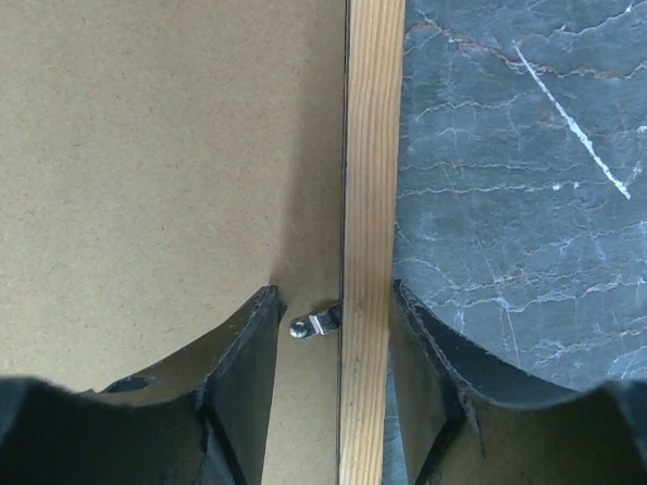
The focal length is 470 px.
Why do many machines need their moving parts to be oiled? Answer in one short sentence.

Oil reduces friction between moving parts, so they wear less and stay cooler.

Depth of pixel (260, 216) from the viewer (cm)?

Approximately 15.5 centimetres.

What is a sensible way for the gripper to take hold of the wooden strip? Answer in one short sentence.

Close the jaws gently on both sides of the strip, taking care not to catch the small metal piece beside it.

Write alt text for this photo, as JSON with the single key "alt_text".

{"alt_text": "Two dark gripper fingers on either side of a wooden edge, with a plain brown board on the left and a veined blue-grey surface on the right."}

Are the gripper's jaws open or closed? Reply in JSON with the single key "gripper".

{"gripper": "open"}

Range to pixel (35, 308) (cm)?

It's 16.0 centimetres away.

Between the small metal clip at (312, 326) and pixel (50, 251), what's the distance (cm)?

Close to 9.0 centimetres.

